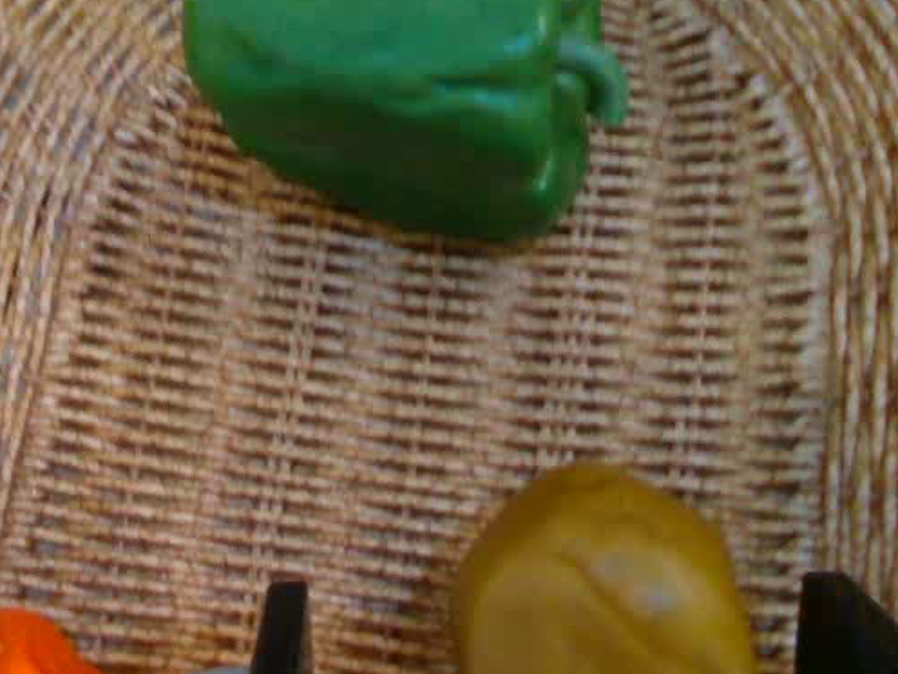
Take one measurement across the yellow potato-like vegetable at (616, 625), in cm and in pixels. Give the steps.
Real size ≈ 4.7 cm
Endpoints: (453, 631), (748, 621)
Size in pixels = √((748 − 453)² + (631 − 621)²) = 295 px
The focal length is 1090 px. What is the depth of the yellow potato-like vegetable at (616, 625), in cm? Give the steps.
Depth = focal length × real size / size in pixels = 1090 × 4.7 / 295 = 17.4 cm
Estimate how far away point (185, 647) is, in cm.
23.8
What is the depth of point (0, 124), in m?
0.253
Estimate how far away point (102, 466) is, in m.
0.251
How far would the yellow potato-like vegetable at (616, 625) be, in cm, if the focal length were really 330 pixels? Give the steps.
Depth = focal length × real size / size in pixels = 330 × 4.7 / 295 = 5.3 cm
